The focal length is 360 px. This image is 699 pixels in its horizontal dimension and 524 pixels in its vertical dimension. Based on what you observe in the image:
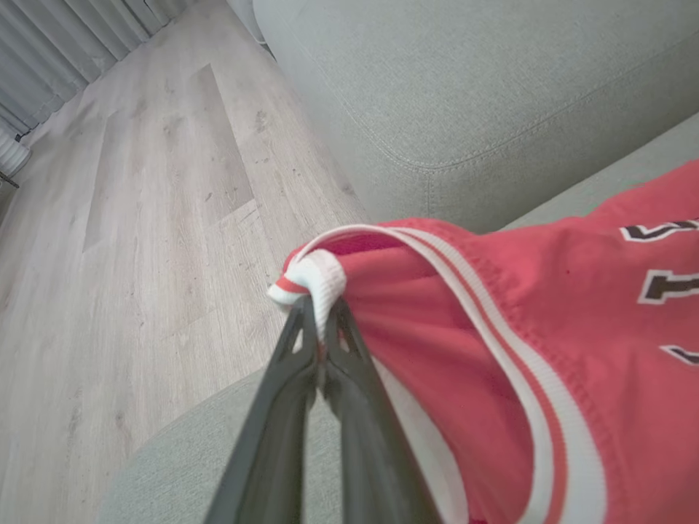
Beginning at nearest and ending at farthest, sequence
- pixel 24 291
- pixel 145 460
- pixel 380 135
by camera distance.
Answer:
pixel 145 460 → pixel 380 135 → pixel 24 291

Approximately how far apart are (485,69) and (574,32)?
0.306 feet

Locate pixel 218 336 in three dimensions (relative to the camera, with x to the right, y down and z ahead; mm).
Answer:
(-306, 175, 805)

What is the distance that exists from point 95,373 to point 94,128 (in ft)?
5.747

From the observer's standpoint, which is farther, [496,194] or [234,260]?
[234,260]

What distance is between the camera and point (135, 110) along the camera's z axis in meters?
1.852

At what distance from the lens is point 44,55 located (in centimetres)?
242.3

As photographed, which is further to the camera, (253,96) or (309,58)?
(253,96)

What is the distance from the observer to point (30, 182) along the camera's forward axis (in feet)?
6.424

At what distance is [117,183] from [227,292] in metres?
0.990

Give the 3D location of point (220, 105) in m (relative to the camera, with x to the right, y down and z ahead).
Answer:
(-0.532, -0.652, 1.461)

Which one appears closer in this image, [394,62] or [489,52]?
[489,52]

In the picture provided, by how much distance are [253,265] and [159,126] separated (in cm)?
115.7

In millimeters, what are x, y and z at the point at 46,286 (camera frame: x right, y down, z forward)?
(-1144, 90, 1231)

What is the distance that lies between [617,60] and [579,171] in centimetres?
11.0

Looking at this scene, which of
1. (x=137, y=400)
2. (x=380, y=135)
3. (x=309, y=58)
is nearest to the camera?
(x=380, y=135)

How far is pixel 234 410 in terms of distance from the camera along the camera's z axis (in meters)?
0.283

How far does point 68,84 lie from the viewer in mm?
2593

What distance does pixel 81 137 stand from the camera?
1985 mm

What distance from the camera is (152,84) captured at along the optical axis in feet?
6.495

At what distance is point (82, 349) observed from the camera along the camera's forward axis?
0.959 metres

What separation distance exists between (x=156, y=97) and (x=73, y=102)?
1.299 meters

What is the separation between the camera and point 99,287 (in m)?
1.092
